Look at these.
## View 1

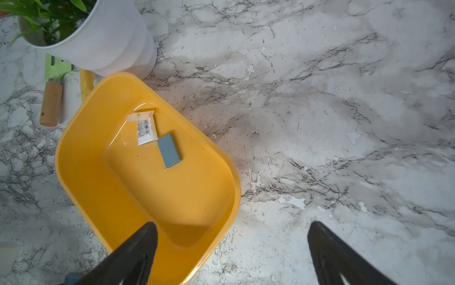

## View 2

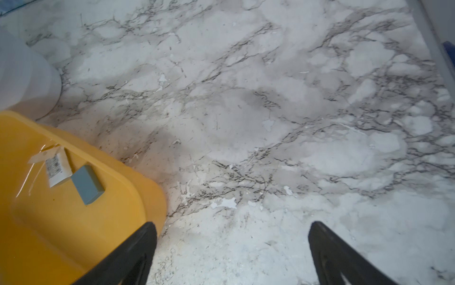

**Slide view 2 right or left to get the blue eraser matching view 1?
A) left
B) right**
B

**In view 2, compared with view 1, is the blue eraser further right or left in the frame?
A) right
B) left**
B

